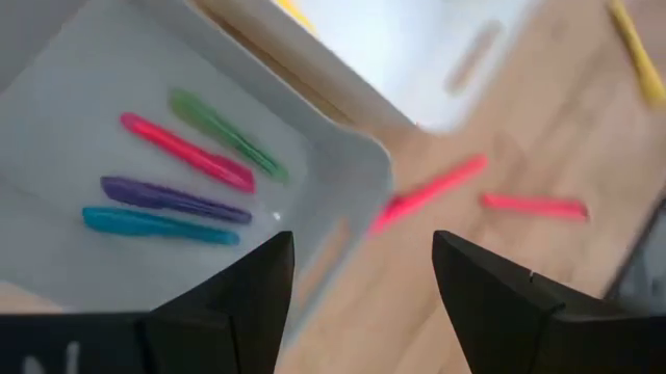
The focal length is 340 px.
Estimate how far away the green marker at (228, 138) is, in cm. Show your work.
True size ≈ 8.9 cm
Opposite edges: (171, 94), (285, 181)
Apparent size = √((285 − 171)² + (181 − 94)²) = 143 px
Depth = focal length × true size / apparent size = 340 × 8.9 / 143 = 21.2 cm
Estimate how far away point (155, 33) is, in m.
0.197
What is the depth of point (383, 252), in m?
0.273
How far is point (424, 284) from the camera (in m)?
0.290
